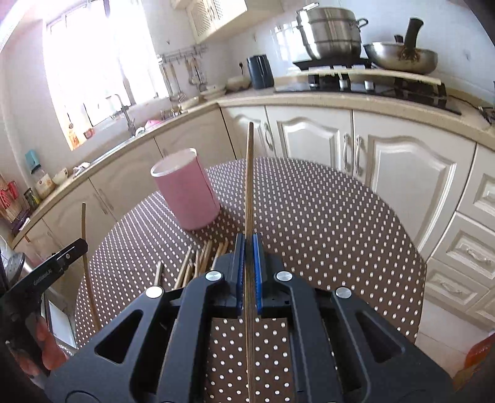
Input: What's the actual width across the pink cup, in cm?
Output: 7.7
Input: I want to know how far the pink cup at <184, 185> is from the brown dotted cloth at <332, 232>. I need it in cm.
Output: 21.7
